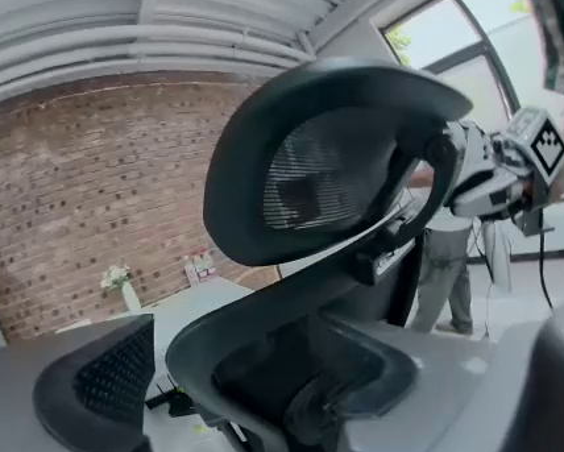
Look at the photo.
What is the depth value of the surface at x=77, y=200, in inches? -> Its depth is about 34.0 inches.
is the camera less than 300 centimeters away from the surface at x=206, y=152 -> yes
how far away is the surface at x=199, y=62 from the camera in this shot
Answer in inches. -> Maybe 53.8 inches.
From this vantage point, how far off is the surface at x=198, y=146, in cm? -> Roughly 146.6 centimeters.
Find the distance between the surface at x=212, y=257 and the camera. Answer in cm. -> That's 146.6 centimeters.
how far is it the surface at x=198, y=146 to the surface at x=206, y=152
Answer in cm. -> approx 7.9 centimeters
